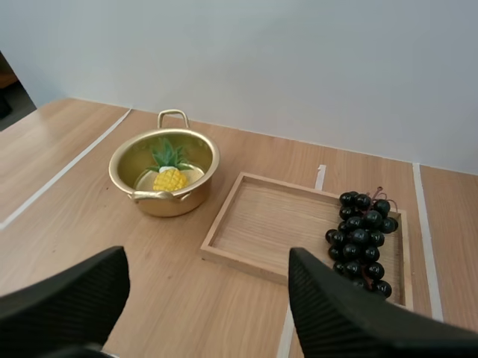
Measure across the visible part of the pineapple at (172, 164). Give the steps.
True span ≈ 6.0 cm
Endpoints: (151, 169), (186, 161)
Span in pixels = sqrt((186 - 151)^2 + (169 - 161)^2) = 36 px
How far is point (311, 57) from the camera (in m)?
0.469
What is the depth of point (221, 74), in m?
0.544
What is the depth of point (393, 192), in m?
0.484
